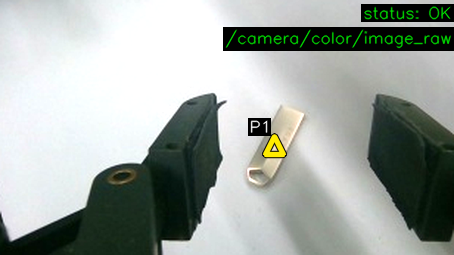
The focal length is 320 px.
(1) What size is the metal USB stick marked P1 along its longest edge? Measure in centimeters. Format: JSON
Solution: {"estimate_cm": 3.9}
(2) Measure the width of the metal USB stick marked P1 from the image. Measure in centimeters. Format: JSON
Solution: {"estimate_cm": 1.2}
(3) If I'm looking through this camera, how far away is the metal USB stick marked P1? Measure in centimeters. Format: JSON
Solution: {"estimate_cm": 14.6}
